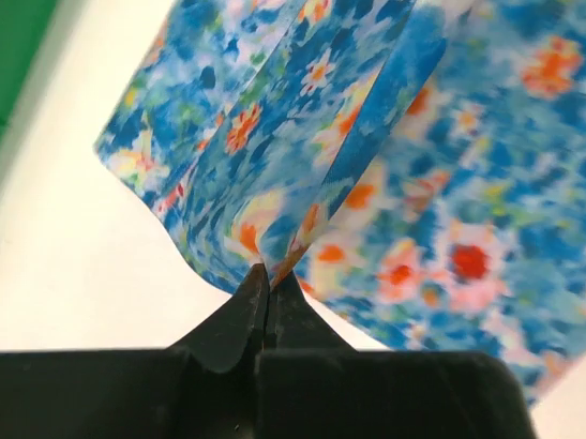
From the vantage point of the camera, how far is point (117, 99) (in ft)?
0.836

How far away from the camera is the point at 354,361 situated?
0.033 m

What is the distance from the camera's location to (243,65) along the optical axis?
22.4 centimetres

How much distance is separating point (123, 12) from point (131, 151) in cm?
7.9

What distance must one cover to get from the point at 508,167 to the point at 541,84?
0.040 m

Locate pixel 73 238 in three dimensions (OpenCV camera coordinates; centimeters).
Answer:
(-15.4, 1.3, 29.1)

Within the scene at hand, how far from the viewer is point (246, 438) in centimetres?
6.3

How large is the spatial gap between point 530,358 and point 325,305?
0.379 ft

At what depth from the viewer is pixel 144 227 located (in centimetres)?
27.4

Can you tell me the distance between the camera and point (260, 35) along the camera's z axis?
0.218m

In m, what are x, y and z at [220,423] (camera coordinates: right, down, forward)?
(-0.009, 0.026, 0.053)

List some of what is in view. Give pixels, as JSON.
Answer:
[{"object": "blue skirt", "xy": [448, 178]}]

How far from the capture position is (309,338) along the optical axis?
0.268 feet

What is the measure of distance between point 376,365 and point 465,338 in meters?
0.222

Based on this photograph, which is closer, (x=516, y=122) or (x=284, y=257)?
(x=284, y=257)

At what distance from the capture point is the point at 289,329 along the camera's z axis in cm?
8.7

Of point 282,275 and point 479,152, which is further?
point 479,152

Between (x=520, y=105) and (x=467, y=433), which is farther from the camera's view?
(x=520, y=105)
